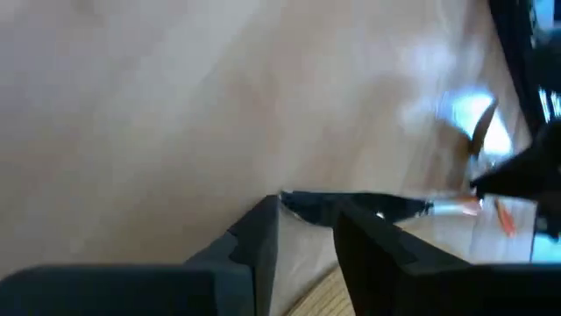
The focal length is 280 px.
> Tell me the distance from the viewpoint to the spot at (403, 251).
64 mm
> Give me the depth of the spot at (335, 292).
135 mm
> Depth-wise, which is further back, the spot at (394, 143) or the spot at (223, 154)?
the spot at (394, 143)
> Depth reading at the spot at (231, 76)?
100 mm
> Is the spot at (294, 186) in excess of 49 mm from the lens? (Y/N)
Y
